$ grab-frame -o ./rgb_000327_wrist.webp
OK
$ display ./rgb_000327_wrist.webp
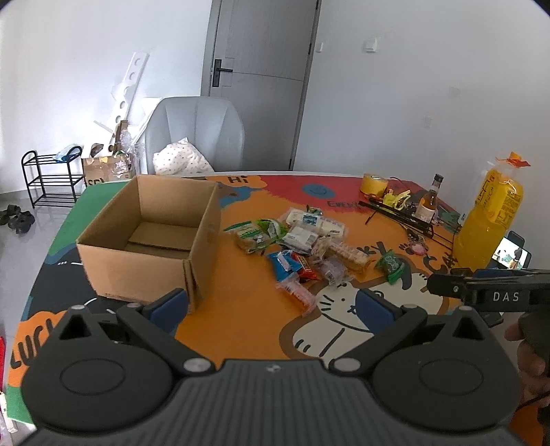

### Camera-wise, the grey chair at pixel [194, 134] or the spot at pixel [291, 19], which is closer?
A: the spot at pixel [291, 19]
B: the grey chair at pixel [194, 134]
B

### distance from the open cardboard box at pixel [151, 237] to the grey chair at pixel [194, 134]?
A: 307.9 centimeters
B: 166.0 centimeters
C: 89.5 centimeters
C

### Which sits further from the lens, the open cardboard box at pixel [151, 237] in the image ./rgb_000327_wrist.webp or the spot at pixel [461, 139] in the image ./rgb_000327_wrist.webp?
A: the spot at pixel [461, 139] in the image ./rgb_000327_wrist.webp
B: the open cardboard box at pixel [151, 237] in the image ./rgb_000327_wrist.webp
A

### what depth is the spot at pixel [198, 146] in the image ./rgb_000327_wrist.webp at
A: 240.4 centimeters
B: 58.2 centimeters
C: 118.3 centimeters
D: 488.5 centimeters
C

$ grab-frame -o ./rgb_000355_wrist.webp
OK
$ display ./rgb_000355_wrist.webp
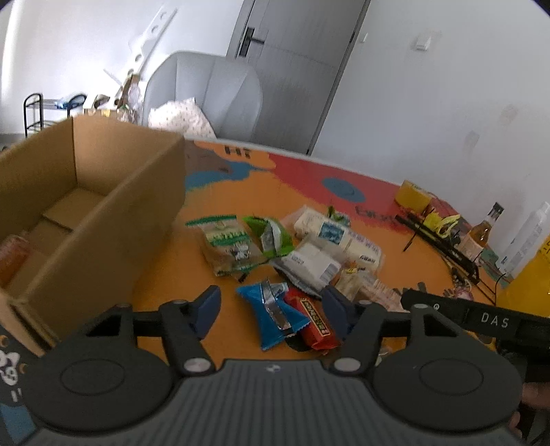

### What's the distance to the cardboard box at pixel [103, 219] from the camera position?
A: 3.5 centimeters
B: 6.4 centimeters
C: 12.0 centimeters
C

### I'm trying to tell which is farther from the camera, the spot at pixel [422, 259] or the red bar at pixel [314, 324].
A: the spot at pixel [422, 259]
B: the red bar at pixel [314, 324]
A

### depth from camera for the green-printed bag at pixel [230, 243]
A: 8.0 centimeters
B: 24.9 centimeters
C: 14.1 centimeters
B

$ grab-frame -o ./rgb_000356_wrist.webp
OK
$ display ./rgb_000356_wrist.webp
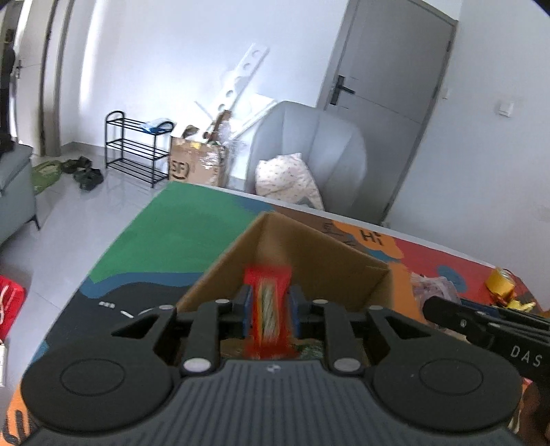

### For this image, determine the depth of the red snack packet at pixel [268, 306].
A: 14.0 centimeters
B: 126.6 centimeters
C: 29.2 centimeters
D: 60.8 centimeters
A

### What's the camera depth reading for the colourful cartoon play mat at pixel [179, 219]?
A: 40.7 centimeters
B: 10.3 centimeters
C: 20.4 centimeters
A

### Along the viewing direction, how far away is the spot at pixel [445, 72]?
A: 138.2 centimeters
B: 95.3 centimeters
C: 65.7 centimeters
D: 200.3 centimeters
A

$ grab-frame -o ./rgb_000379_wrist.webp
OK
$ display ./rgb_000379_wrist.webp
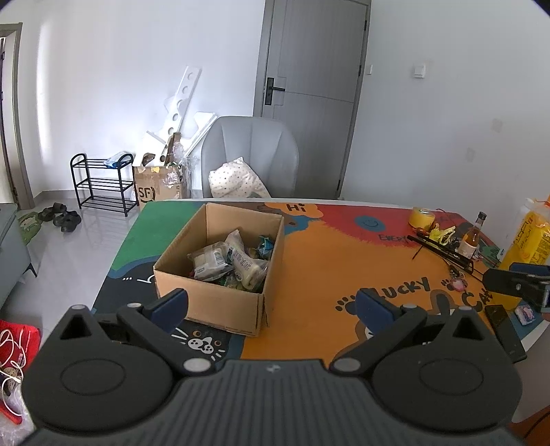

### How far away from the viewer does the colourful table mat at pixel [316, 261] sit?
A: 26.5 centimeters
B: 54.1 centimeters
B

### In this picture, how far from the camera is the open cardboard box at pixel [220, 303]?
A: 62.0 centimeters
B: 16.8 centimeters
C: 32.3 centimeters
C

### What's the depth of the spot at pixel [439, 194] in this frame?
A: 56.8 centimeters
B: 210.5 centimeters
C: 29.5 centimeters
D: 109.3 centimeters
D

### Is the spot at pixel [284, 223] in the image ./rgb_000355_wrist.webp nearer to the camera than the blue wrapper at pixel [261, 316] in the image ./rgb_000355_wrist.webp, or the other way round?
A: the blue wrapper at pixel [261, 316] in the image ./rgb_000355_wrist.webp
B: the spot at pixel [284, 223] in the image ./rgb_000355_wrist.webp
A

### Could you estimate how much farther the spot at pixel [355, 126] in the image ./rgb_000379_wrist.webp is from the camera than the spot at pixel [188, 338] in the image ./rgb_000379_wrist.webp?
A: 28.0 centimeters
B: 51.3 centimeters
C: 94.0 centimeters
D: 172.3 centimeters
D

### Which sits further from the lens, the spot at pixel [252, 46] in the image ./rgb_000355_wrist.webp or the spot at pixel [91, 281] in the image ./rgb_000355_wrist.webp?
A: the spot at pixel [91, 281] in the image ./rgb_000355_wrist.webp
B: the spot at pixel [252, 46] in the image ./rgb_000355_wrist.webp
B

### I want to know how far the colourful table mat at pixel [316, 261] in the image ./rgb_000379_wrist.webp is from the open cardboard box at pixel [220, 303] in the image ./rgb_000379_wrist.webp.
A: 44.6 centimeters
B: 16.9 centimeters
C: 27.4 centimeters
C

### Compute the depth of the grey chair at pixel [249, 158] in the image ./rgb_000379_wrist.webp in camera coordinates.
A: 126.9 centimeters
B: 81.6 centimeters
A

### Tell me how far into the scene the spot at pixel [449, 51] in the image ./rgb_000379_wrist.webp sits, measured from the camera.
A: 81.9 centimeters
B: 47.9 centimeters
A

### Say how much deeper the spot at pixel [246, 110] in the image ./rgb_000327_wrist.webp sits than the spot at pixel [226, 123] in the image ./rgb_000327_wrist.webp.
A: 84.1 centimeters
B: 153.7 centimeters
A

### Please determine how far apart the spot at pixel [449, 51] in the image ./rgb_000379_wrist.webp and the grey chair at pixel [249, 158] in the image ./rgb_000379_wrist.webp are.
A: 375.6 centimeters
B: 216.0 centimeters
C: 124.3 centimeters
C

